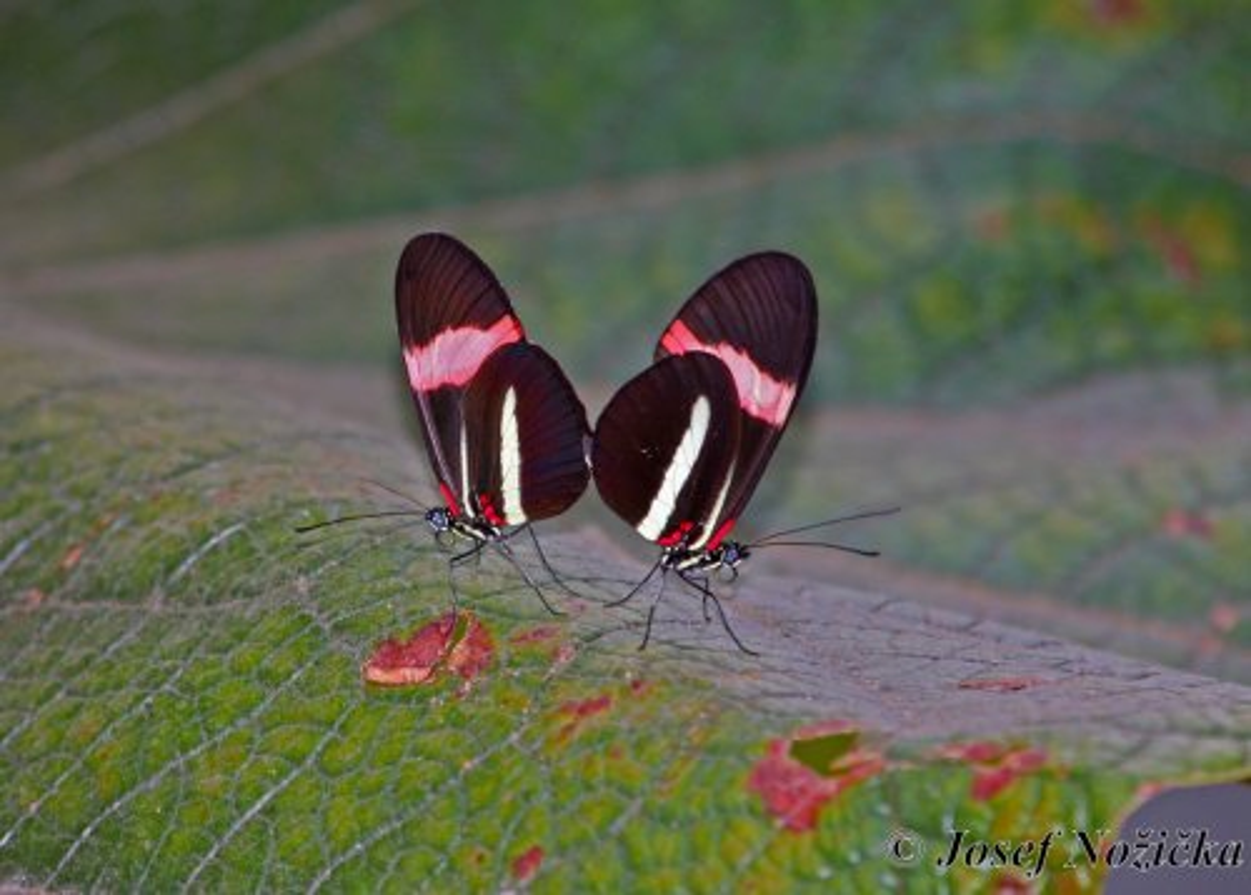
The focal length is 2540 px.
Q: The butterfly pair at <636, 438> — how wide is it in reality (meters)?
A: approx. 0.044 meters
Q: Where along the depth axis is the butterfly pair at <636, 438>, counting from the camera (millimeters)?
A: approx. 300 millimeters
